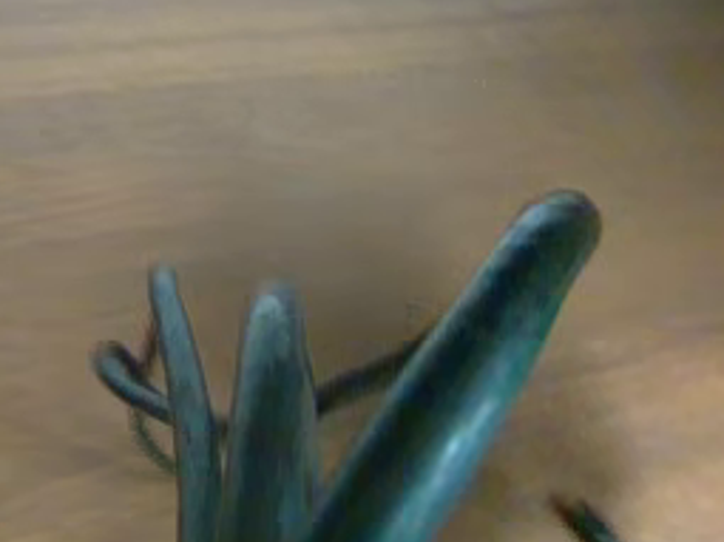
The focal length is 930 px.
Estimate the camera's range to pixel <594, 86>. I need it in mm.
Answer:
The depth is 770 mm.
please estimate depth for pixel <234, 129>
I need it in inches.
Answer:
Around 22.4 in.
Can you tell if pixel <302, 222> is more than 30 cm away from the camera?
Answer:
yes
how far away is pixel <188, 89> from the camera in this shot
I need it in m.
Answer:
About 0.575 m from the camera.
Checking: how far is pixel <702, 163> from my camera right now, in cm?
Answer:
Around 76.2 cm.
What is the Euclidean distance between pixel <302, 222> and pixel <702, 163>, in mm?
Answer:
Around 371 mm, point to point.
